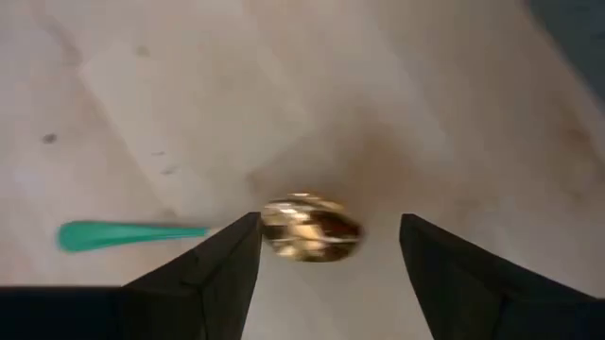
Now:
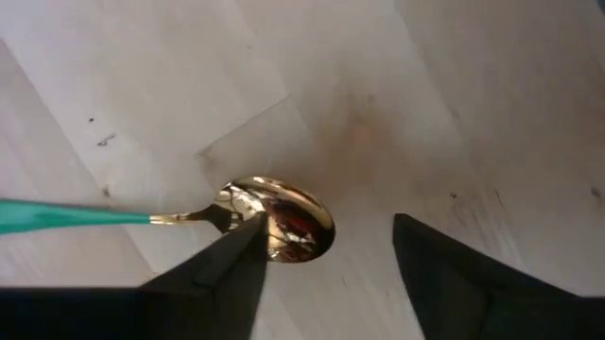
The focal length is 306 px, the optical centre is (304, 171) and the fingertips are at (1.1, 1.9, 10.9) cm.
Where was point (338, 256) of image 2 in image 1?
[368, 254]
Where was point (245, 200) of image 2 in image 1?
[288, 213]
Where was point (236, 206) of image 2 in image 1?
[280, 218]
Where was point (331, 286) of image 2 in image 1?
[361, 282]
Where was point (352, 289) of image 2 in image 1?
[380, 283]
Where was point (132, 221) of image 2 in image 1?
[191, 235]
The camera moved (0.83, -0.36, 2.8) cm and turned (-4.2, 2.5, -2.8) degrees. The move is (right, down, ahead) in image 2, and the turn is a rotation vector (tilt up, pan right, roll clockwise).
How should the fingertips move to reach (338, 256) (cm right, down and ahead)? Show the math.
Same point in image 1: (368, 254)
Lens distortion: small
Without the rotation = (368, 254) rotated by (4.2, -2.5, 2.8) degrees = (350, 232)
Parallax in y = 232 - 256 = -24 px
Pixels from centre = 232 - 171 = 61 px
Depth = (focal length · move down - pixels from centre · move ahead) / parallax = (306 · (-0.36) - 61 · 2.8) / (-24) = (-110.16 - 170.8) / (-24) = -280.96 / (-24) = 11.7 cm
Right of the camera = (x - centre x) · depth / focal length = (338 - 304) · 11.7 / 306 = 1.3 cm
Down from the camera = (y - centre y) · depth / focal length = (256 - 171) · 11.7 / 306 = 3.2 cm
From the fingertips = (right, down, depth) - fingertips = (1.3, 3.2, 11.7) - (1.1, 1.9, 10.9) = (0.2, 1.3, 0.8) cm
Between the fingers? maybe
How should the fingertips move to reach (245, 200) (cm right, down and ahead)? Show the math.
Same point in image 1: (288, 213)
Lens distortion: small
Without the rotation = (288, 213) rotated by (4.2, -2.5, 2.8) degrees = (273, 189)
Parallax in x = 273 - 245 = 28 px
Pixels from centre = 273 - 304 = -31 px
Depth = (focal length · move right - pixels from centre · move ahead) / parallax = (306 · 0.83 - (-31) · 2.8) / 28 = (253.98 - (-86.8)) / 28 = 340.78 / 28 = 12.2 cm
Right of the camera = (x - centre x) · depth / focal length = (245 - 304) · 12.2 / 306 = -2.4 cm
Down from the camera = (y - centre y) · depth / focal length = (200 - 171) · 12.2 / 306 = 1.2 cm
From the fingertips = (right, down, depth) - fingertips = (-2.4, 1.2, 12.2) - (1.1, 1.9, 10.9) = (-3.5, -0.7, 1.3) cm
Between the fingers? maybe
